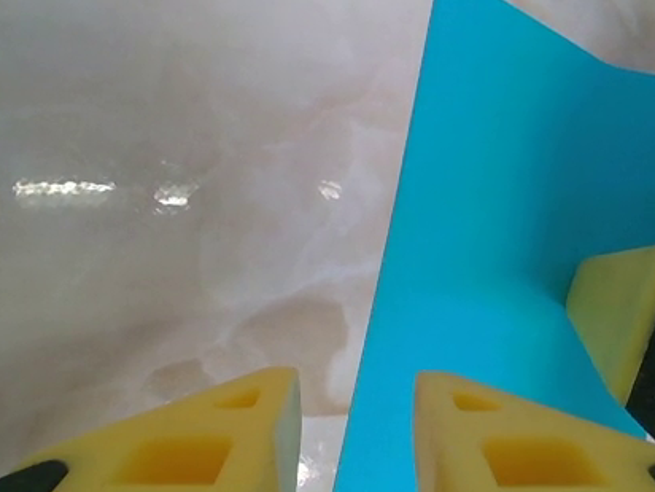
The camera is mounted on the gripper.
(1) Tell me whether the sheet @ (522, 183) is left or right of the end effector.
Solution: Right!
